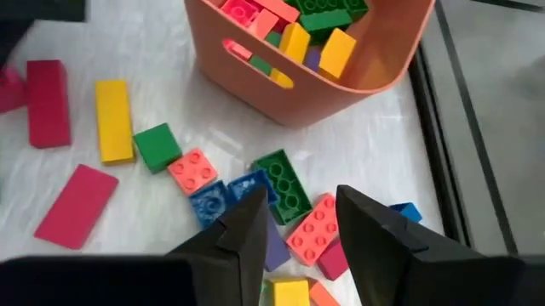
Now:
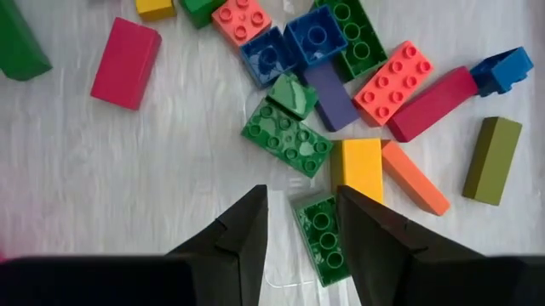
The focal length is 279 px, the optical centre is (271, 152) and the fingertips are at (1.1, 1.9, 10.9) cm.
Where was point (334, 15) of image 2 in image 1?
[269, 174]
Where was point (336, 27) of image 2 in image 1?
[270, 185]
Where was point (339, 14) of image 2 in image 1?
[273, 171]
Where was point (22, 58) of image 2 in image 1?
out of view
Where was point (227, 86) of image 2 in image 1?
[173, 223]
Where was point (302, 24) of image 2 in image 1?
[243, 180]
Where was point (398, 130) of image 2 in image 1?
[325, 269]
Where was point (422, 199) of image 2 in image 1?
out of view
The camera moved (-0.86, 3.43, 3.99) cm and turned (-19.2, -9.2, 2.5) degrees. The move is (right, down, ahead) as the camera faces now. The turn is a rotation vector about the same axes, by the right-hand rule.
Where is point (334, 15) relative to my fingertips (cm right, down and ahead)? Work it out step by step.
In image 1: (269, 174)
Lens distortion: small
With the camera's turn undone = (269, 174) rotated by (19.2, 9.2, -2.5) degrees = (314, 77)
Parallax in y = 77 − 15 = 62 px
Pixels from centre = 77 − 152 = -75 px
Depth = (focal length × move down − pixels from centre × move ahead) ÷ parallax = (279 × 3.43 − (-75) × 3.99) ÷ 62 = (956.97 − (-299.25)) ÷ 62 = 1256.22 ÷ 62 = 20.3 cm
Right of the camera = (x − centre x) × depth ÷ focal length = (334 − 271) × 20.3 ÷ 279 = 4.6 cm
Down from the camera = (y − centre y) × depth ÷ focal length = (15 − 152) × 20.3 ÷ 279 = -10.0 cm
Offset = (right, down, depth) − fingertips = (4.6, -10.0, 20.3) − (1.1, 1.9, 10.9) = (3.5, -11.9, 9.4) cm
Would closing now pinch that exact spot? no
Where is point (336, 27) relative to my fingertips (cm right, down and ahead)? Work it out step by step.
In image 1: (270, 185)
Lens distortion: small
With the camera's turn undone = (270, 185) rotated by (19.2, 9.2, -2.5) degrees = (315, 89)
Parallax in y = 89 − 27 = 62 px
Pixels from centre = 89 − 152 = -63 px
Depth = (focal length × move down − pixels from centre × move ahead) ÷ parallax = (279 × 3.43 − (-63) × 3.99) ÷ 62 = (956.97 − (-251.37)) ÷ 62 = 1208.34 ÷ 62 = 19.5 cm
Right of the camera ≈ 4.6 cm
Down from the camera ≈ -8.9 cm
Offset = (right, down, depth) − fingertips = (4.6, -8.9, 19.5) − (1.1, 1.9, 10.9) = (3.5, -10.8, 8.6) cm
Would closing now pinch that exact spot? no
